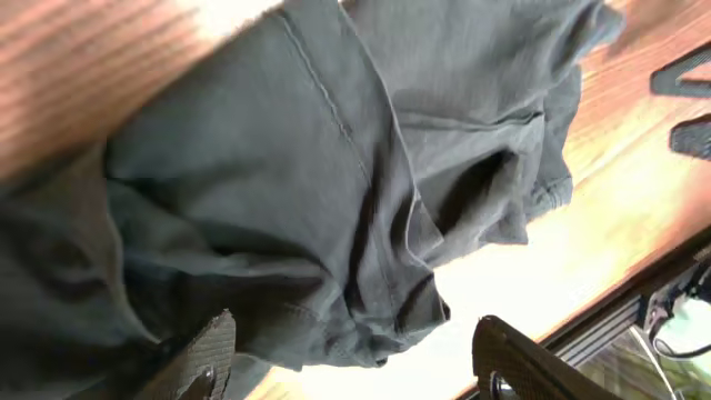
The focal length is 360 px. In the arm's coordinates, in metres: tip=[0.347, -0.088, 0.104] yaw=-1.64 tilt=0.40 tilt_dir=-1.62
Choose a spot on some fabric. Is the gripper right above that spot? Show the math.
Fabric: pixel (341, 156)
Going straight down, the gripper lands at: (292, 218)
Error right in the image ≈ 0.022 m
Error up in the image ≈ 0.023 m
Image right, in the arm's axes = (cos(yaw), sin(yaw)) = (cos(-1.64), sin(-1.64)) = (-0.069, -0.998)
Image up, in the arm's axes = (-sin(yaw), cos(yaw)) = (0.998, -0.069)
Move = error right · image right + error up · image up = 0.022 · (-0.069, -0.998) + 0.023 · (0.998, -0.069) = (0.021, -0.024) m
Goal = tip + move = (0.347, -0.088) + (0.021, -0.024) = (0.368, -0.112) m
Length of the move = √(0.021² + (-0.024)²) = 0.032 m
Lined up (within 0.02 m)? 0.032 ≥ 0.02, so no
